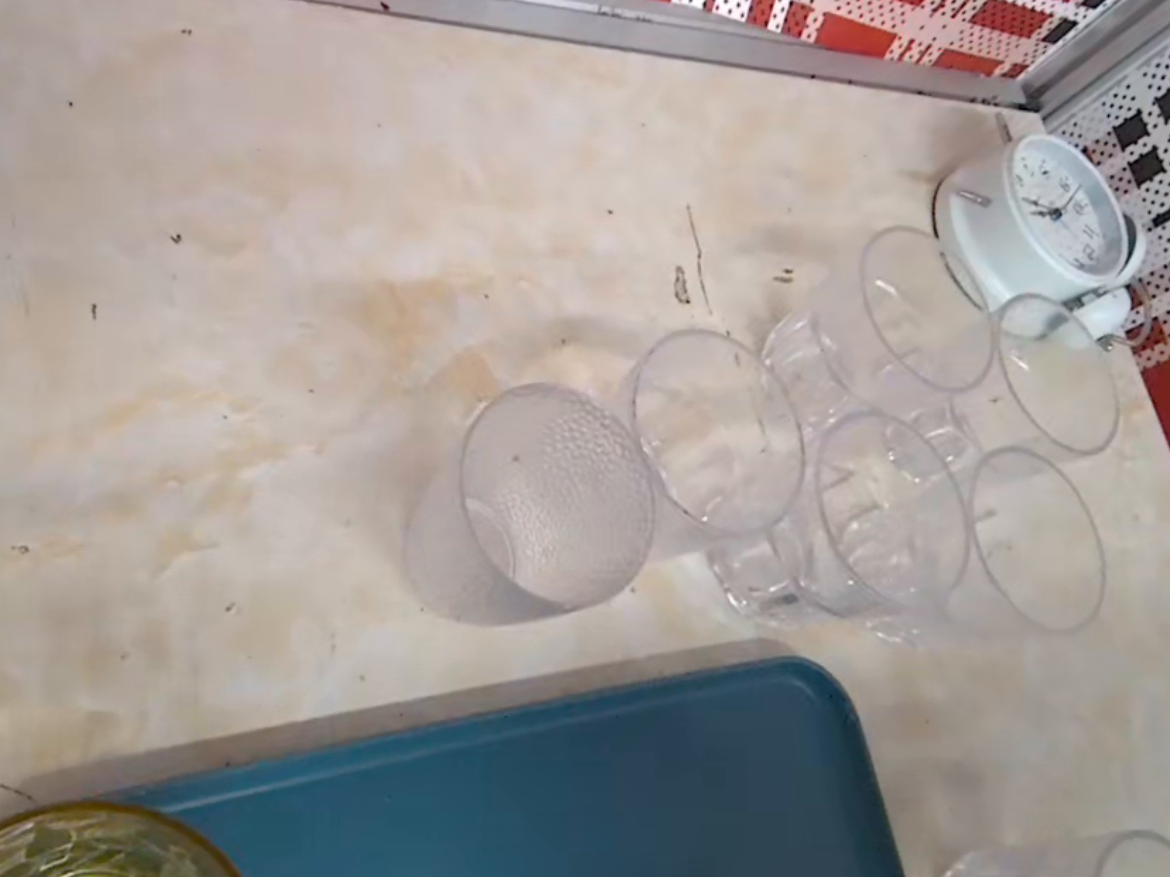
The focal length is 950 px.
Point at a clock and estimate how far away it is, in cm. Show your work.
Position in the image: (1036, 230)
Endpoints: (933, 201), (1145, 254)
Apparent size = √((1145 − 933)² + (254 − 201)²) = 219 px
True size ≈ 14.2 cm
Distance = focal length × true size / apparent size = 950 × 14.2 / 219 = 61.6 cm
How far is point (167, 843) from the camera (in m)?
0.21
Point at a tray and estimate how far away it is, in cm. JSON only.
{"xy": [499, 842], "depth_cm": 38.1}
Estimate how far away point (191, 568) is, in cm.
37.2
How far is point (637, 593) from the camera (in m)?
0.45
